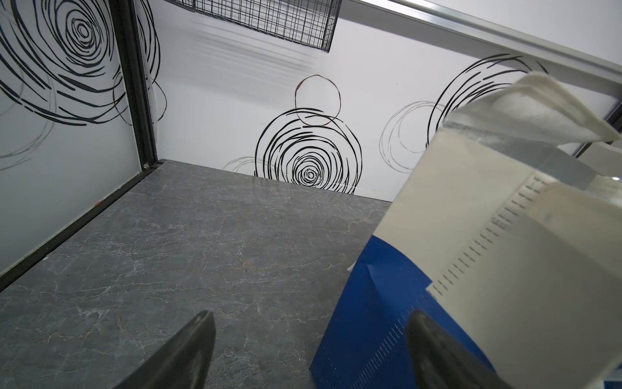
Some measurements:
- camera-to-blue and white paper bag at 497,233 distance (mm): 105
